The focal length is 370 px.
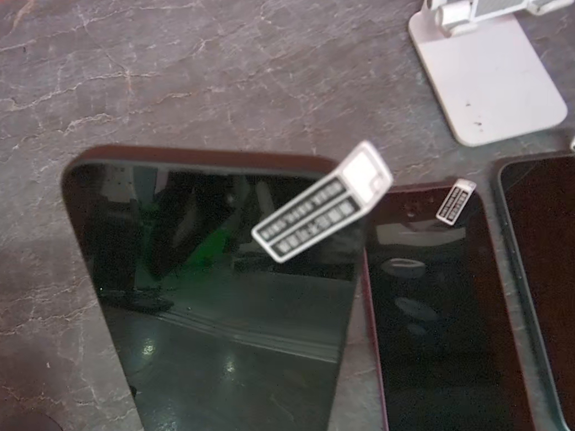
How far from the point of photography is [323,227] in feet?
0.26

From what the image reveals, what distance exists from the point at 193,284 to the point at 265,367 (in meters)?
0.03

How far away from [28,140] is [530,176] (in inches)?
14.51

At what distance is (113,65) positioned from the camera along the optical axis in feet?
1.05

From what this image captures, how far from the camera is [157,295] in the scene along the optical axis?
96 millimetres

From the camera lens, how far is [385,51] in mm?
310

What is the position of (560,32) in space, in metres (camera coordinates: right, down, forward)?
(0.186, -0.117, 0.310)

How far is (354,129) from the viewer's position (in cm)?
28.4

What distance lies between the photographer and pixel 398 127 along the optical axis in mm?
284

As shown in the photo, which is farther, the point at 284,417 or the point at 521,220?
the point at 521,220

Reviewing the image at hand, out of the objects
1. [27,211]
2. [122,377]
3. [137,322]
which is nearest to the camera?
[137,322]

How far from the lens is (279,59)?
0.31 metres

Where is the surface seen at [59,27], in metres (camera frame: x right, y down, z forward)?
(-0.221, -0.169, 0.343)

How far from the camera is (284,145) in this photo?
281 mm

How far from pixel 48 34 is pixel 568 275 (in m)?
0.44

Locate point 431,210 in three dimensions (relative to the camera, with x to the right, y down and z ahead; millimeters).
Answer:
(85, -1, 248)

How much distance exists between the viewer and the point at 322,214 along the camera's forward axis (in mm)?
77

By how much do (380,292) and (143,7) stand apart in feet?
1.03

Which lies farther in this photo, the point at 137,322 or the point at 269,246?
the point at 137,322

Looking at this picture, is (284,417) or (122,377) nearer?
(284,417)

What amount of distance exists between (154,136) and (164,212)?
0.747 ft

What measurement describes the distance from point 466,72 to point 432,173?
0.238ft

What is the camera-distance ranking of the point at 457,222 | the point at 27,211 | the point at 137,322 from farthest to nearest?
the point at 27,211 > the point at 457,222 > the point at 137,322
